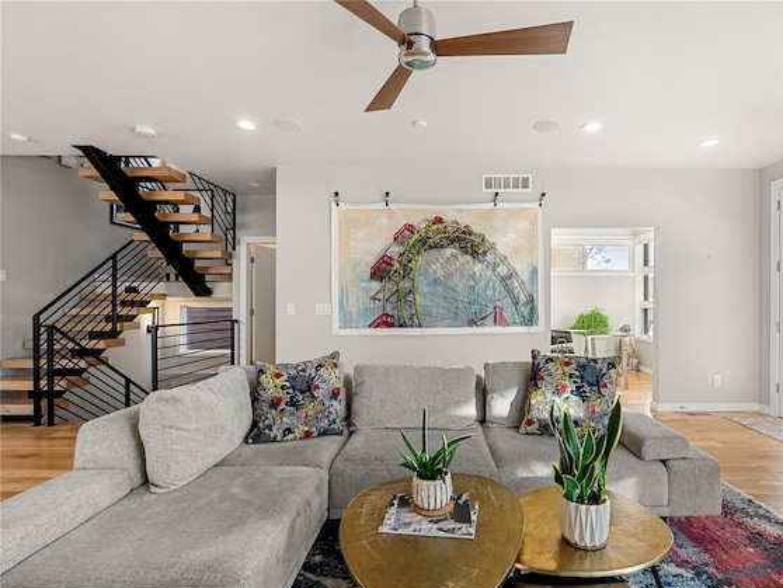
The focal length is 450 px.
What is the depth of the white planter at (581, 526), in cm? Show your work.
Edge pixels: (584, 504), (584, 550)
Physical size ≈ 14.1 cm
Size in the image = 550 − 504 = 46 px
Depth = focal length × physical size ÷ size in the image = 450 × 14.1 ÷ 46 = 137.9 cm
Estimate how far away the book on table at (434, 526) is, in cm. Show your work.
Edge pixels: (385, 512), (477, 517)
Physical size ≈ 30.4 cm
Size in the image = √((477 − 385)² + (517 − 512)²) = 92 px
Depth = focal length × physical size ÷ size in the image = 450 × 30.4 ÷ 92 = 148.7 cm
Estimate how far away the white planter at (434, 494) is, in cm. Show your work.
Edge pixels: (445, 473), (445, 514)
Physical size ≈ 14.0 cm
Size in the image = 514 − 473 = 41 px
Depth = focal length × physical size ÷ size in the image = 450 × 14.0 ÷ 41 = 153.7 cm
